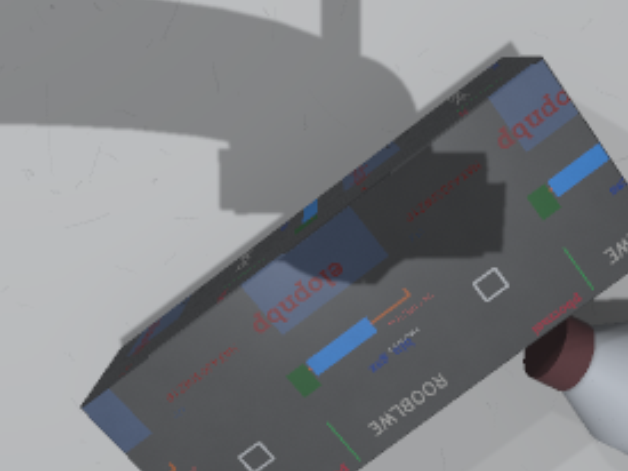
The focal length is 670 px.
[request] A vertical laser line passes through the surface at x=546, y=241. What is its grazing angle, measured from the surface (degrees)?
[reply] around 90°
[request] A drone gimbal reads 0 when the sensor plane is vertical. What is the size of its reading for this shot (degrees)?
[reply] around 75°
